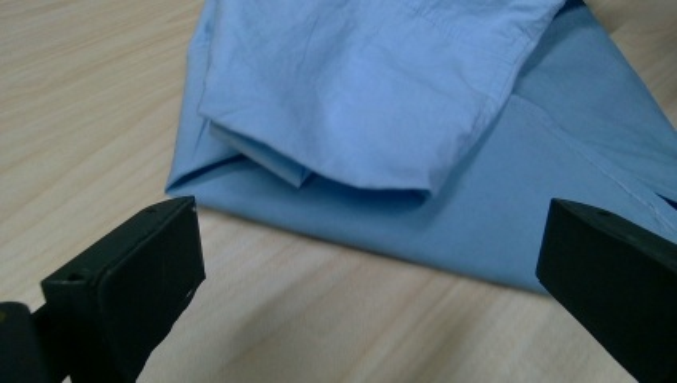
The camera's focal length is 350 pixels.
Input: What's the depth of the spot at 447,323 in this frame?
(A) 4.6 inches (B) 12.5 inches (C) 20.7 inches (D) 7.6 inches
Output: (A) 4.6 inches
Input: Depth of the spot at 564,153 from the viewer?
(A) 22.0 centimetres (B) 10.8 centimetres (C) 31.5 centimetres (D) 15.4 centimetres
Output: (D) 15.4 centimetres
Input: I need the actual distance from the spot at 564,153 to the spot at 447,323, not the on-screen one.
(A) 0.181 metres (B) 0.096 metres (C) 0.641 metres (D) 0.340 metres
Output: (B) 0.096 metres
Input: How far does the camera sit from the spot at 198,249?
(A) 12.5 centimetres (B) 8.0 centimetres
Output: (B) 8.0 centimetres
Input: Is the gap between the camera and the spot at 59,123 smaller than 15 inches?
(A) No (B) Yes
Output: (B) Yes
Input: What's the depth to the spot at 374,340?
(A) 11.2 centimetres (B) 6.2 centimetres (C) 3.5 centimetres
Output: (A) 11.2 centimetres
